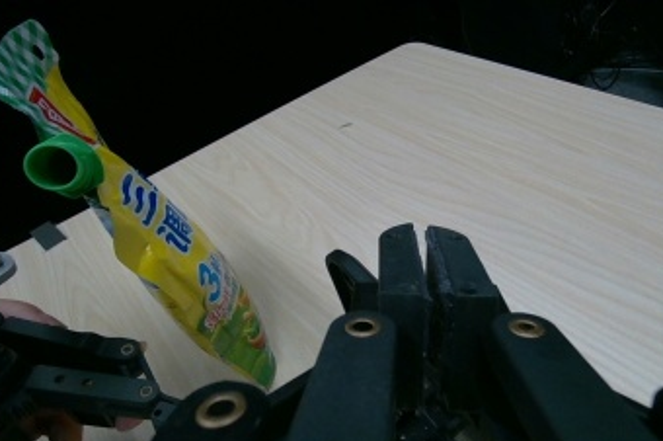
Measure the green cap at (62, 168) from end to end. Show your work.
Actual size ≈ 2.1 cm
Opposite edges: (43, 188), (87, 144)
Apparent size = sqrt((87 - 43)^2 + (188 - 144)^2) = 62 px
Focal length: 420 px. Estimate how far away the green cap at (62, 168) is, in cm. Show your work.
Depth = focal length * actual size / apparent size = 420 * 2.1 / 62 = 14.2 cm
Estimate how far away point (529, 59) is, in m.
1.469
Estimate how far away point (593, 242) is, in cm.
32.0
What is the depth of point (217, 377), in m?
0.284
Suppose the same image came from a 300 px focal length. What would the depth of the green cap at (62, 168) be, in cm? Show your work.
Depth = focal length * actual size / apparent size = 300 * 2.1 / 62 = 10.2 cm
